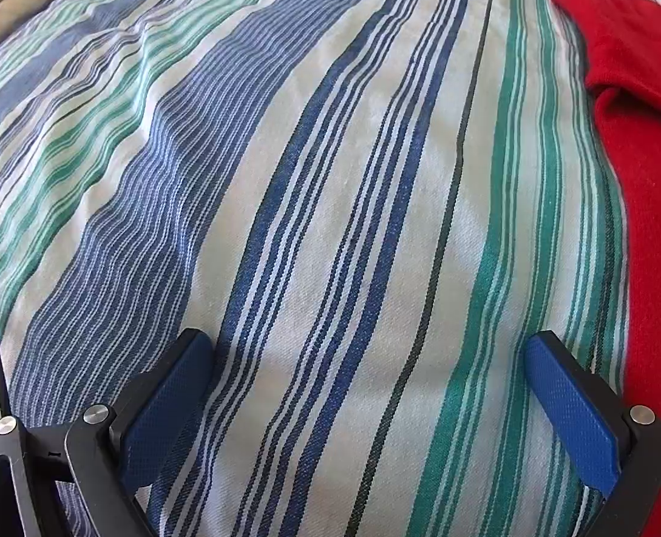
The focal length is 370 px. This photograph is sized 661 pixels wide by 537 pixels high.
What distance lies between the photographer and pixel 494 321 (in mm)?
93

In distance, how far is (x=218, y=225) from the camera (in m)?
0.111

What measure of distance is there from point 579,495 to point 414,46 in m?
0.184

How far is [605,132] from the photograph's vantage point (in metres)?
0.120

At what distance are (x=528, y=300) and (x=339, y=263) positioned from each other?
54mm

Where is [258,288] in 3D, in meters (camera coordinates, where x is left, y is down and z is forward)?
(0.020, 0.006, 0.102)

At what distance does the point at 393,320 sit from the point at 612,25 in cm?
20.5

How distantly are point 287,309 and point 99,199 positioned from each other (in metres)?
0.091

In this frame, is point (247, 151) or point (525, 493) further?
point (247, 151)

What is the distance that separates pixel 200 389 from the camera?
0.090m

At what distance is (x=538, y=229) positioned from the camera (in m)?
0.103

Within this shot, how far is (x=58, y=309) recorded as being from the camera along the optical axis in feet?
0.341

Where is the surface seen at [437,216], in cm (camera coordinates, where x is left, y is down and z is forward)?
(-3.2, -1.5, 10.7)

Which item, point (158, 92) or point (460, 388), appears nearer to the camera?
point (460, 388)

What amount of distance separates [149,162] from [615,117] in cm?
19.9

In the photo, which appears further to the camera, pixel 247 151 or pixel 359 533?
pixel 247 151

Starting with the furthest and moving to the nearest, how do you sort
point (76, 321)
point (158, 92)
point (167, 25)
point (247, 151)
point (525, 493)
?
point (167, 25) > point (158, 92) > point (247, 151) > point (76, 321) > point (525, 493)

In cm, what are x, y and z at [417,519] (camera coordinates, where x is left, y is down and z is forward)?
(-1.9, 6.2, 7.5)

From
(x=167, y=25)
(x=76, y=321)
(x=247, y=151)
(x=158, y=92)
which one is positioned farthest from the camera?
(x=167, y=25)

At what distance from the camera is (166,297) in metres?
0.102

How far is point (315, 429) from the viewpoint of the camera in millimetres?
86

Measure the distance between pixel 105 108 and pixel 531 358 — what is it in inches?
8.19

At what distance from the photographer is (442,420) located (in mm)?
84
